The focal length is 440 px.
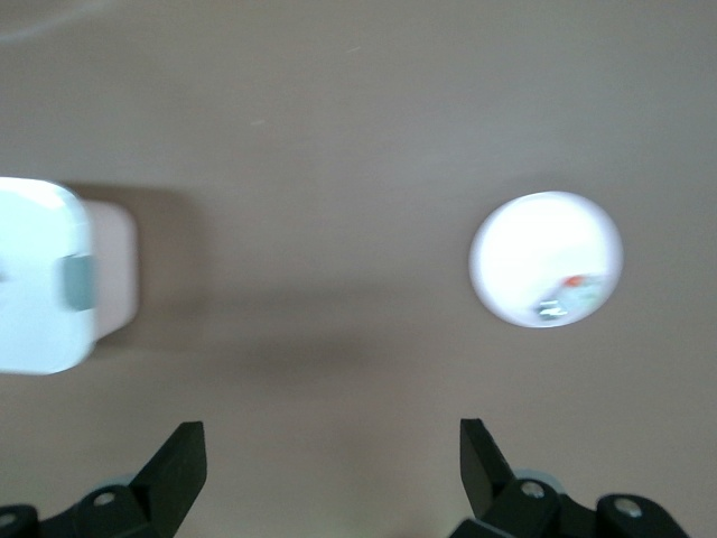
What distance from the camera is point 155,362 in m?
0.687

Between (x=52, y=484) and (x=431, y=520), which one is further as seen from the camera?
(x=52, y=484)

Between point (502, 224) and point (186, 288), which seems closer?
point (502, 224)

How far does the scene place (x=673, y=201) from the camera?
1.881 feet

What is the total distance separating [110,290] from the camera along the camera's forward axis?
58.5cm

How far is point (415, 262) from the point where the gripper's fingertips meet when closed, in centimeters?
47.2

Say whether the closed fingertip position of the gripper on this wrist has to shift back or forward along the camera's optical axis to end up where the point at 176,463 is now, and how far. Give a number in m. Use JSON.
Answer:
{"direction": "back", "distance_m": 0.038}

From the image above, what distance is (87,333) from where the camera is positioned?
1.748 feet

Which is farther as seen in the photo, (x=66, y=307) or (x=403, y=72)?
(x=403, y=72)

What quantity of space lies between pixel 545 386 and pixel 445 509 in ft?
0.812

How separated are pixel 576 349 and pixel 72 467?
837 millimetres

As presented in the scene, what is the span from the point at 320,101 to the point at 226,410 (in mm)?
492

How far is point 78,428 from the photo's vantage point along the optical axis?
71.9 centimetres

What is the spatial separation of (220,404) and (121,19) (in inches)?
23.29

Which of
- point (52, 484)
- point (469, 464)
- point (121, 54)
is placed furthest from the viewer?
point (52, 484)

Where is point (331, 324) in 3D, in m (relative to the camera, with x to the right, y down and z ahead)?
(-0.045, 0.080, 0.648)

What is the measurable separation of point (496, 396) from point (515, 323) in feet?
0.369

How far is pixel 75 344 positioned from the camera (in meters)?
0.529

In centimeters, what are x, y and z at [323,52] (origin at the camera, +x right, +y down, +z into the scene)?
(-5.3, -30.3, 59.8)

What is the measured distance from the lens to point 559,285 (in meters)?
0.598

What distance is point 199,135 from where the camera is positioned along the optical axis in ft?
2.073

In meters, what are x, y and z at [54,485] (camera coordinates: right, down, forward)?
(-0.528, 0.370, 0.739)

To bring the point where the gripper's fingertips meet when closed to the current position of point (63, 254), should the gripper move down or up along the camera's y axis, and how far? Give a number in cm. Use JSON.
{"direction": "up", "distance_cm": 7.9}

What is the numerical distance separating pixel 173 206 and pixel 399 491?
21.97 inches

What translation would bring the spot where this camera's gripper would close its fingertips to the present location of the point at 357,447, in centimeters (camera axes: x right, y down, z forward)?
(0.6, 21.4, 50.5)

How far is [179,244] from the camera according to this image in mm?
658

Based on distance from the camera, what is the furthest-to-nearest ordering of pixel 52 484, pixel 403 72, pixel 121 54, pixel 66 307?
pixel 52 484 > pixel 121 54 > pixel 403 72 > pixel 66 307
